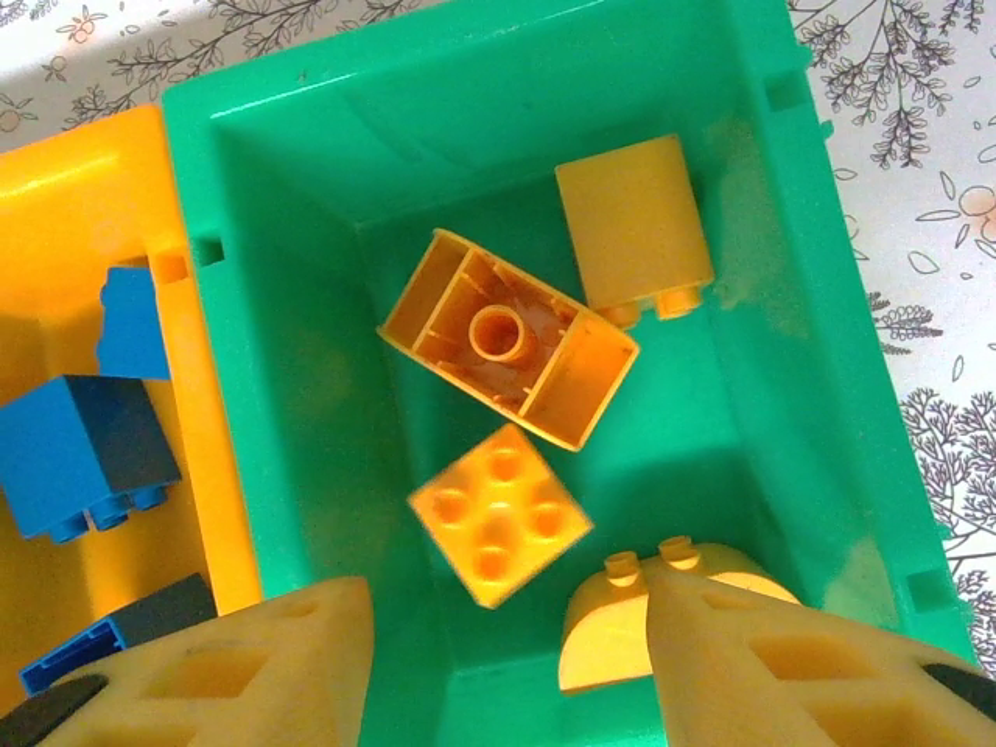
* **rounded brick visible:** Yes.
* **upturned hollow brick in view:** Yes.
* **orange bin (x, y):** (78,203)
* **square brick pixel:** (498,537)
